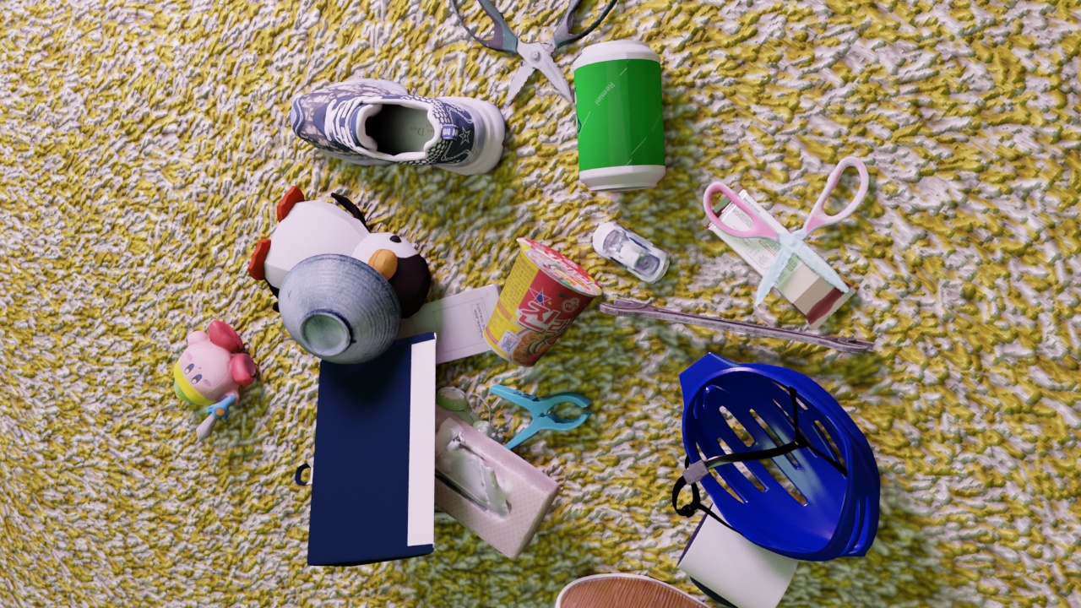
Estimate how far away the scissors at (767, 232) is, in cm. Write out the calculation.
Edge pixels: (702, 199), (863, 199)
True size parallel to the image plane ≈ 15.8 cm
Size in pixels = 863 - 702 = 161 px
Focal length ≈ 770 px
Depth = focal length · true size / size in pixels = 770 · 15.8 / 161 = 75.6 cm
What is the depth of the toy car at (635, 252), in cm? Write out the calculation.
Edge pixels: (595, 230), (665, 272)
True size parallel to the image plane ≈ 8.8 cm
Size in pixels = √((665 - 595)² + (272 - 230)²) = 82 px
Depth = focal length · true size / size in pixels = 770 · 8.8 / 82 = 82.6 cm
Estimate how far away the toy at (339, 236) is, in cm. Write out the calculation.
Edge pixels: (254, 248), (431, 280)
True size parallel to the image plane ≈ 21.2 cm
Size in pixels = √((431 - 254)² + (280 - 248)²) = 180 px
Depth = focal length · true size / size in pixels = 770 · 21.2 / 180 = 90.7 cm
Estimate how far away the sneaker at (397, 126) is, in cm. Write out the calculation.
Edge pixels: (289, 114), (505, 135)
True size parallel to the image plane ≈ 24.0 cm
Size in pixels = √((505 - 289)² + (135 - 114)²) = 217 px
Depth = focal length · true size / size in pixels = 770 · 24.0 / 217 = 85.2 cm
